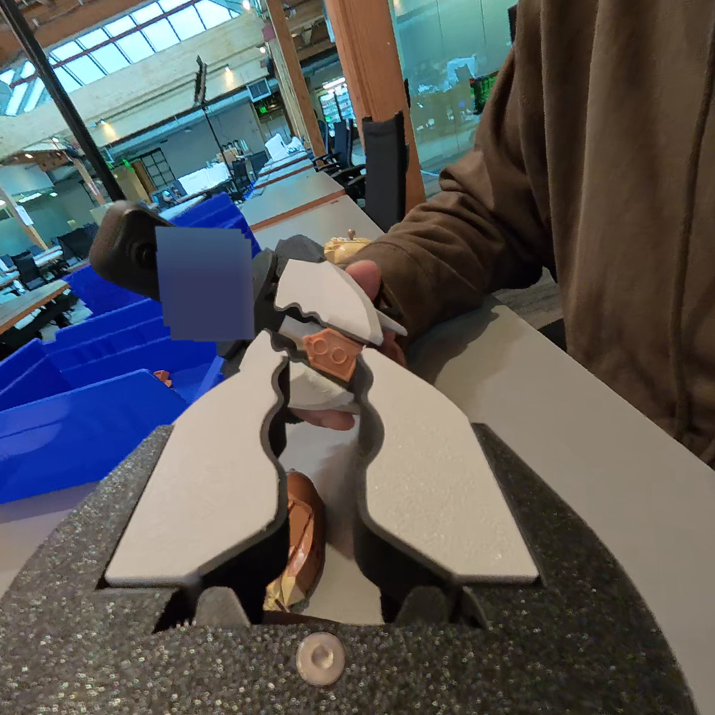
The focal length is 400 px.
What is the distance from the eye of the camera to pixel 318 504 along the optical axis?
24.9cm

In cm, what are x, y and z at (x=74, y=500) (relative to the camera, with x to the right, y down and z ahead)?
(-26.5, 13.4, 34.6)

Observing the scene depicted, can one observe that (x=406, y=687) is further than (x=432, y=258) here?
No

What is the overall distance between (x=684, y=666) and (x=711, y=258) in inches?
7.30

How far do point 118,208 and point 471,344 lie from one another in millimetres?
292

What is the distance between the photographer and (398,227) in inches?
15.75

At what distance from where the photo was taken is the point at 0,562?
0.991 feet

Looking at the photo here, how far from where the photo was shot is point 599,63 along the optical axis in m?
0.249

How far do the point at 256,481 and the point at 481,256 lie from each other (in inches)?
14.03

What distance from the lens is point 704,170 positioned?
0.212 meters

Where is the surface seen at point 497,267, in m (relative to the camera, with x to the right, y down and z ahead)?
(0.131, -0.084, 0.403)

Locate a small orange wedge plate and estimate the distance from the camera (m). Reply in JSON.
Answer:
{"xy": [330, 351], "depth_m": 0.150}

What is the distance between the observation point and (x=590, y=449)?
245mm

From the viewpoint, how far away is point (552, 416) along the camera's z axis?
275 millimetres

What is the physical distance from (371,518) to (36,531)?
0.404 metres

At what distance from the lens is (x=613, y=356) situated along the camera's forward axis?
296 millimetres

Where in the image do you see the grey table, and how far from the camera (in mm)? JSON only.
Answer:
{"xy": [597, 502], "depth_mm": 216}

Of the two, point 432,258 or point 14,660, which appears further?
point 432,258
